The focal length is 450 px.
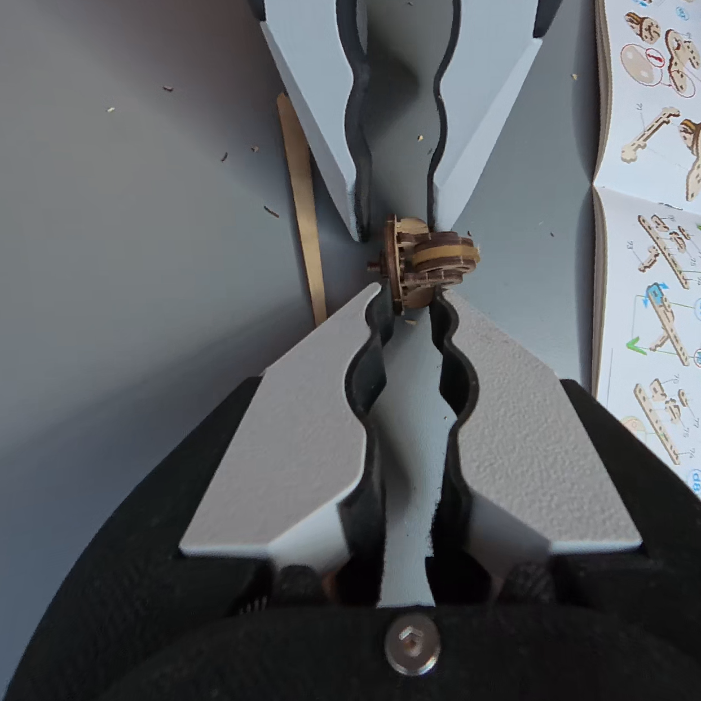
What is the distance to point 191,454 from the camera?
8.5 centimetres

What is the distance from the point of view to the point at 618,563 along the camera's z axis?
0.058 metres

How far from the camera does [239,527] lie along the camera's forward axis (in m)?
0.071

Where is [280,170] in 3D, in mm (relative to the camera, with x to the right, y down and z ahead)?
(-21, -62, 156)

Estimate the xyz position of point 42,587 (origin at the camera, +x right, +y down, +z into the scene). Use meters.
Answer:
(-0.074, 0.058, 0.131)

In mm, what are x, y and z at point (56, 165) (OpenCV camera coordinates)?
(-82, -55, 145)

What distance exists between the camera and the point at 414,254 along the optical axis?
0.137 meters

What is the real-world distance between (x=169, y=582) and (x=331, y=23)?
0.122 metres

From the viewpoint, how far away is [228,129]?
0.155m

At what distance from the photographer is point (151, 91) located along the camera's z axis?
152 mm

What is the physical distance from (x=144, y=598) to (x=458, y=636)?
40 millimetres

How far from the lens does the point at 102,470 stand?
0.137 metres

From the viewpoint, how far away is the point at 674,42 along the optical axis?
184 mm

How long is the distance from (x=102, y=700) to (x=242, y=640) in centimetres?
1.4

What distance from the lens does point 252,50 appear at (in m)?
0.160
